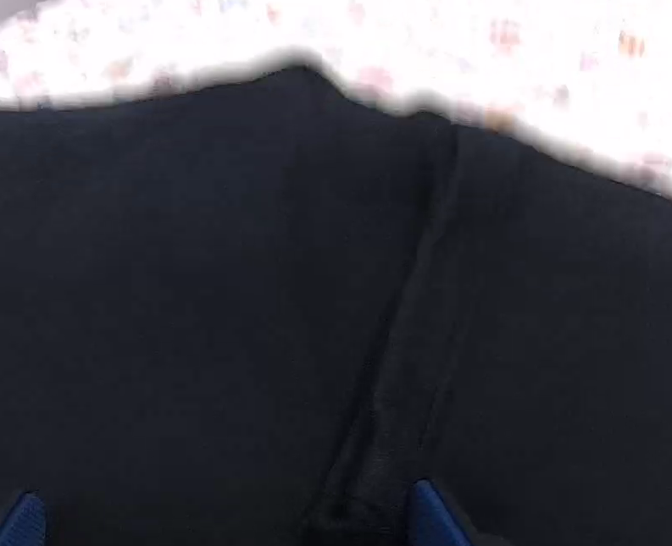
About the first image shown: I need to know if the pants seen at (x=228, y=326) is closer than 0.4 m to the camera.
yes
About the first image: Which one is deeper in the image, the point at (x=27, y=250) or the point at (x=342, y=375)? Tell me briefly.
The more distant is the point at (x=27, y=250).
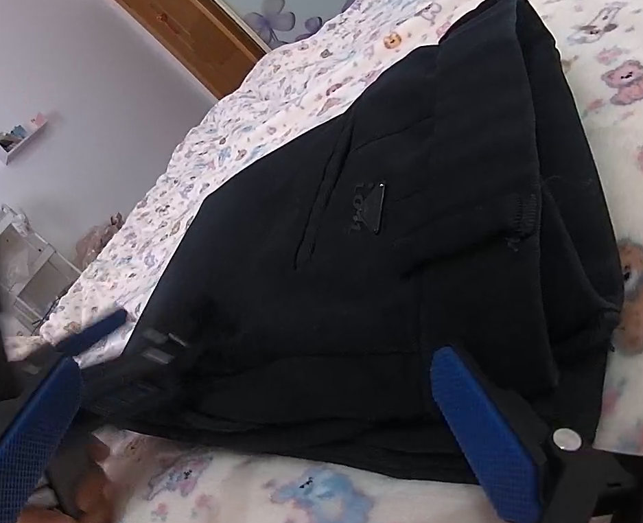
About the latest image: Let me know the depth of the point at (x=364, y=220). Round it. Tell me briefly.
Estimated at 0.17 m.
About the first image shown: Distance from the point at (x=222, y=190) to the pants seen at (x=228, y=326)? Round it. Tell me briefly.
It comes to 0.07 m.
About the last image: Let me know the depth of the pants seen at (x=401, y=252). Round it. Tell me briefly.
Depth: 0.14 m.
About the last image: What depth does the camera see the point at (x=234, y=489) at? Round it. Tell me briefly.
0.15 m from the camera.
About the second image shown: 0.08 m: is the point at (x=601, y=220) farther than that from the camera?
yes
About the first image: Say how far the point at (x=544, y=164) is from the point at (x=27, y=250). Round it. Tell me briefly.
About 0.20 m, straight-line.
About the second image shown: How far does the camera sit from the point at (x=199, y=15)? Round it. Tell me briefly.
2.74 m from the camera.
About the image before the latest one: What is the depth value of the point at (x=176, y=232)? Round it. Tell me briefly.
Depth: 0.18 m.
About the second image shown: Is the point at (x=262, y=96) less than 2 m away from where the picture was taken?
yes
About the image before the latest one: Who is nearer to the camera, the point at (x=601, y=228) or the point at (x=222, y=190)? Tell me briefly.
the point at (x=601, y=228)
